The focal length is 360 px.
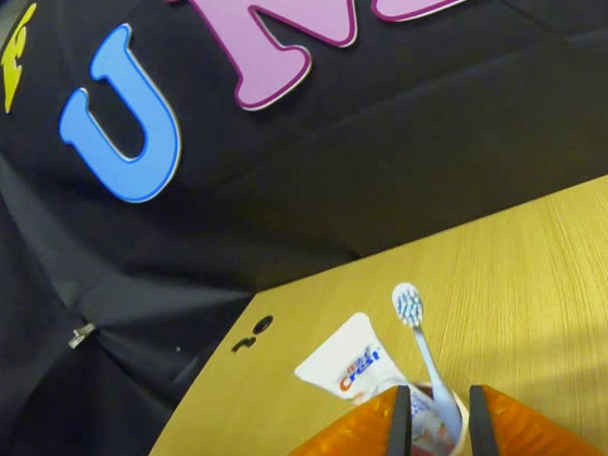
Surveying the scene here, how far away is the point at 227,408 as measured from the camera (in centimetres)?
47.1

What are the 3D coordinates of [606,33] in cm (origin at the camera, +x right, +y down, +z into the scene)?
(28.6, -25.0, 20.8)

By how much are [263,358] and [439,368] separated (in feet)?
1.102

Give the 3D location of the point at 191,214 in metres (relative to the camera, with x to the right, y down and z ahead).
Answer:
(-0.217, -0.029, 0.639)

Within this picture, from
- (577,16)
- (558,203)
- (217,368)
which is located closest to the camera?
(577,16)

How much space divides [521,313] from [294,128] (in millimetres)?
365

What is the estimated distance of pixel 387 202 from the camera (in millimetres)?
490

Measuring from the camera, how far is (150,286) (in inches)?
34.32

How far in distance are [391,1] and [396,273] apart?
404 mm

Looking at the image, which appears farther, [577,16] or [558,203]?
[558,203]

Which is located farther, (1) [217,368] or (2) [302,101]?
(1) [217,368]

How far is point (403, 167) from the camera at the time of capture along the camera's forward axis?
438mm

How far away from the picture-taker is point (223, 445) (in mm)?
390

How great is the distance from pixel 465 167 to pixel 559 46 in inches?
8.44

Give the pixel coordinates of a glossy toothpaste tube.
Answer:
[345, 363]

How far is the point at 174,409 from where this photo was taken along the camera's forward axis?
90.1 centimetres

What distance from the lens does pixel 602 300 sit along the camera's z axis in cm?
20.1

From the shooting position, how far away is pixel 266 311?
71.5cm
